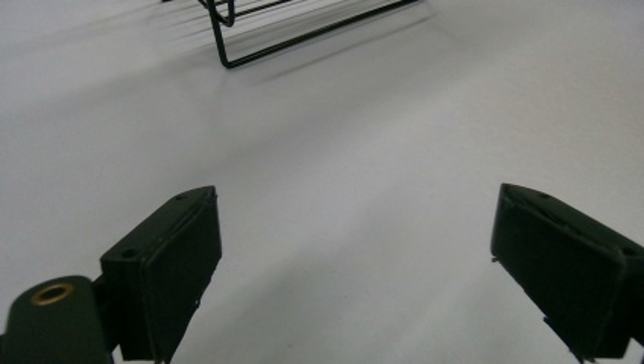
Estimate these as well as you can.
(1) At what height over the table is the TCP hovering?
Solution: 1.6 inches
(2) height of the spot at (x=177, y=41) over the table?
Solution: 0.0 inches
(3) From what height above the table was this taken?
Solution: 5.3 inches
